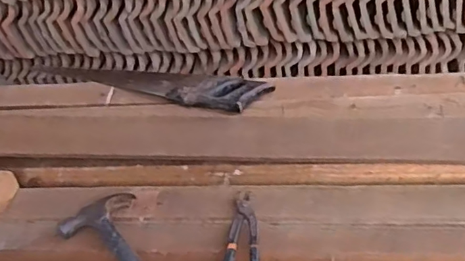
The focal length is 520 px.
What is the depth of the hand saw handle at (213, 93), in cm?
84.4
